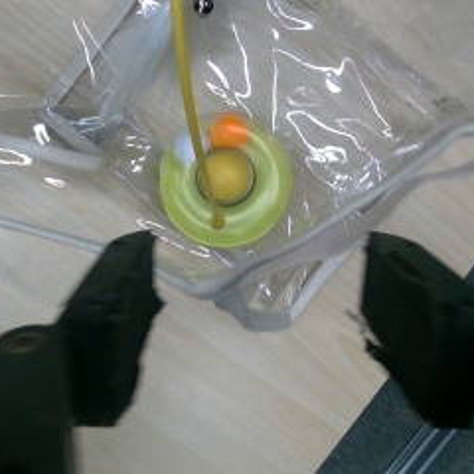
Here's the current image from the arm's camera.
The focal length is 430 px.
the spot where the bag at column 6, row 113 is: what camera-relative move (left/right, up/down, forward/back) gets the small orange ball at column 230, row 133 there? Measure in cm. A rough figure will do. left: 16, up: 2 and forward: 3
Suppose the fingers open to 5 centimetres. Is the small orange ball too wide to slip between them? No.
